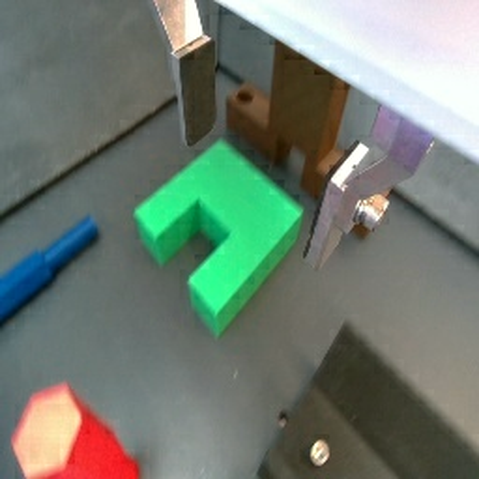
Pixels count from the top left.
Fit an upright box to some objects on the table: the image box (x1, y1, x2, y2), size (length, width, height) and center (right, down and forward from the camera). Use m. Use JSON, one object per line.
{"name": "green U-shaped block", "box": [135, 140, 303, 337], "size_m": [0.103, 0.102, 0.030], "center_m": [-0.017, -0.006, 0.253]}

